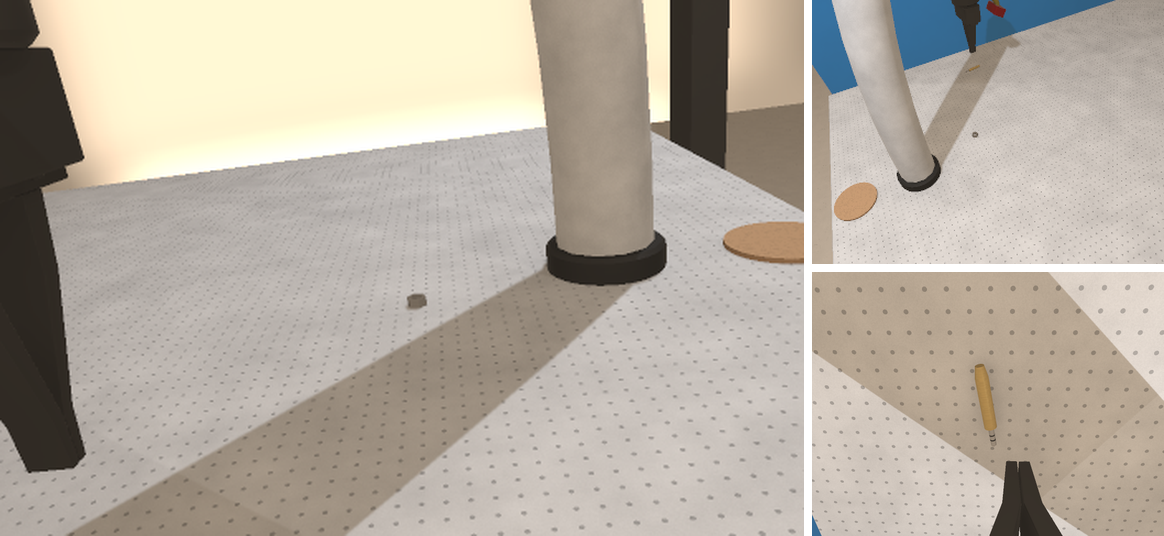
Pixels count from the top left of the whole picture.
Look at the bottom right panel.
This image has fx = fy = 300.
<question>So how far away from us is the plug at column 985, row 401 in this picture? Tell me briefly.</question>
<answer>Estimated at 16.9 cm.</answer>
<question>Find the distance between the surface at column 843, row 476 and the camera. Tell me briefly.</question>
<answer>The depth is 21.5 cm.</answer>
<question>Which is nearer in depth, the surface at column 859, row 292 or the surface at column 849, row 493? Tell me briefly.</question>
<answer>It looks like the surface at column 859, row 292 is nearer.</answer>
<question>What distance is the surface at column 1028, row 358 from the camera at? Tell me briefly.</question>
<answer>The depth is 16.3 cm.</answer>
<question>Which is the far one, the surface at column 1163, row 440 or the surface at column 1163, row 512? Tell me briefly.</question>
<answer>Farther: the surface at column 1163, row 512</answer>
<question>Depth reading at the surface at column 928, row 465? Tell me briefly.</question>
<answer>The surface at column 928, row 465 sits about 20.6 cm away.</answer>
